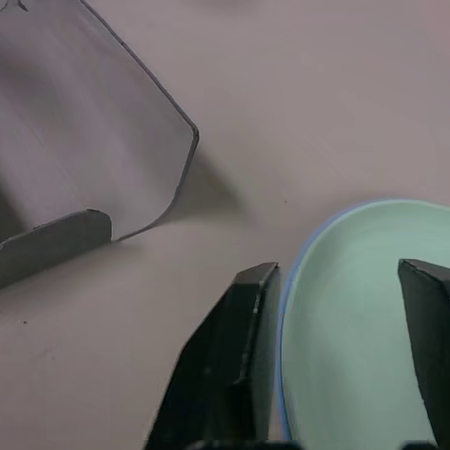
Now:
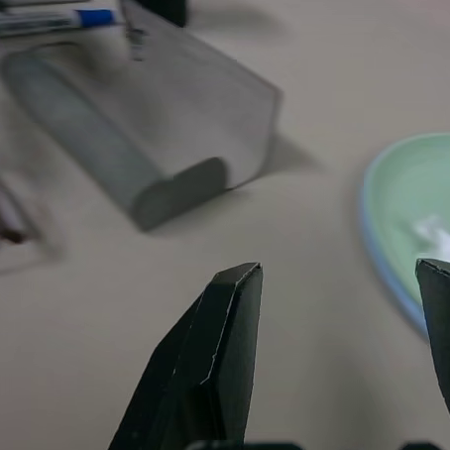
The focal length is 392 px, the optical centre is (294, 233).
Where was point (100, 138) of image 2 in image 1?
out of view
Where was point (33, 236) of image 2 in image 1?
out of view
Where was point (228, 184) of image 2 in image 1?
[114, 236]
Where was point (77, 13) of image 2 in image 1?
out of view
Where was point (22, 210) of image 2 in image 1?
out of view
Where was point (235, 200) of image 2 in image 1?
[120, 256]
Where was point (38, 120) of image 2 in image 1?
out of view
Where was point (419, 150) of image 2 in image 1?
[369, 210]
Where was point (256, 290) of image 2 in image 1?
on the gripper
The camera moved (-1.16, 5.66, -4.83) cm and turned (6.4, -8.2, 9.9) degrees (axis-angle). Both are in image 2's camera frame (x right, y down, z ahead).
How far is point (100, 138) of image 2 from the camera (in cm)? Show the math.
Same point in image 1: out of view, so can't triangulate
Depth by eye ≈ 19.3 cm
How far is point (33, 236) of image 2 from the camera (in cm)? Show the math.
Same point in image 1: out of view, so can't triangulate
Depth by eye ≈ 18.1 cm
